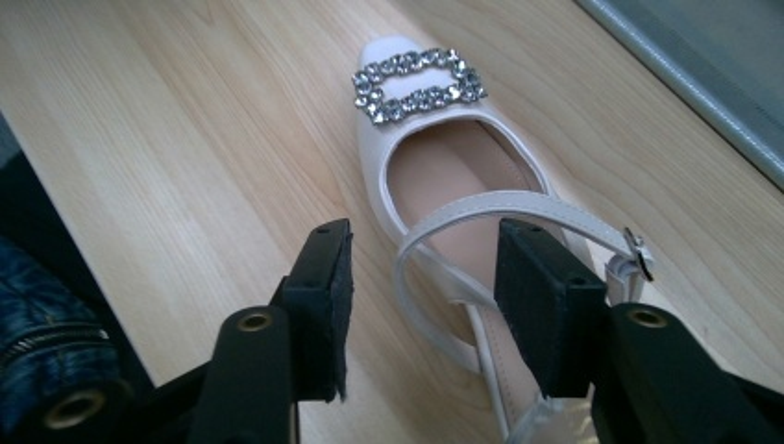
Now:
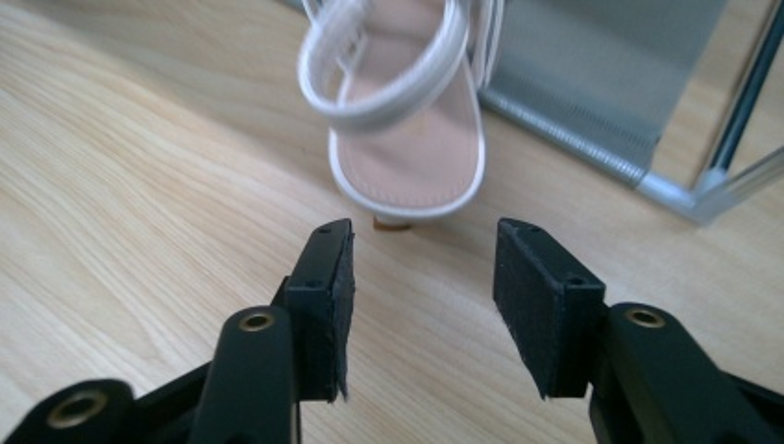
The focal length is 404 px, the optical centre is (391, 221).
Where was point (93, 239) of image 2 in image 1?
[309, 97]
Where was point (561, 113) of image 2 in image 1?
[742, 109]
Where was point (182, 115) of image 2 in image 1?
[397, 15]
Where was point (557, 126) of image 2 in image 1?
[735, 119]
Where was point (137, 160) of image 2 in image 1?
[354, 42]
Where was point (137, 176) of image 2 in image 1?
[351, 56]
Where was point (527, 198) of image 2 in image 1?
[682, 176]
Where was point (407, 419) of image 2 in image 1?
hidden
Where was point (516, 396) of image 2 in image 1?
hidden
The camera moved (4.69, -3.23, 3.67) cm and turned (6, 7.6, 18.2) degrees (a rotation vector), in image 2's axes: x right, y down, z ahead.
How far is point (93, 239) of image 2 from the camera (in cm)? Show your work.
Match in image 1: (309, 97)
Lens distortion: small
Without the rotation = (309, 97) rotated by (-6, -7.6, -18.2) degrees = (226, 178)
Parallax in x = 226 - 93 = 133 px
Pixels from centre = 226 - 391 = -165 px
Depth = (focal length * move right - pixels from centre * move ahead) / parallax = (404 * 4.69 - (-165) * 3.67) / 133 = (1894.76 - (-605.55)) / 133 = 2500.31 / 133 = 18.8 cm
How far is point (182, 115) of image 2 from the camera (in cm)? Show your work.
Match in image 1: (397, 15)
Lens distortion: small
Without the rotation = (397, 15) rotated by (-6, -7.6, -18.2) degrees = (288, 79)
Parallax in x = 288 - 182 = 106 px
Pixels from centre = 288 - 391 = -103 px
Depth = (focal length * move right - pixels from centre * move ahead) / parallax = (404 * 4.69 - (-103) * 3.67) / 106 = (1894.76 - (-378.01)) / 106 = 2272.77 / 106 = 21.4 cm
